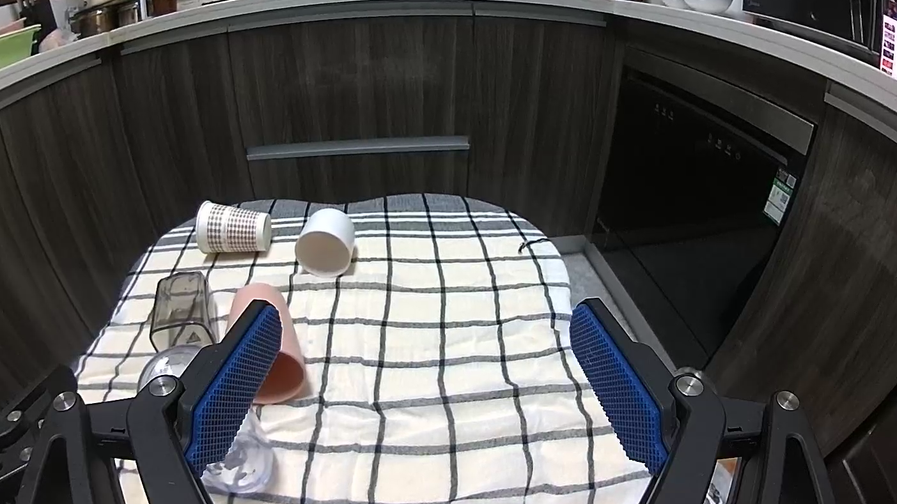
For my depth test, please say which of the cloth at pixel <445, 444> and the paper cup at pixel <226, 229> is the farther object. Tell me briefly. The paper cup is deeper.
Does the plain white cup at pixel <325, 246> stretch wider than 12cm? no
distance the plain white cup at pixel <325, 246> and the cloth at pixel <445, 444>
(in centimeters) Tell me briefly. It comes to 25.8cm.
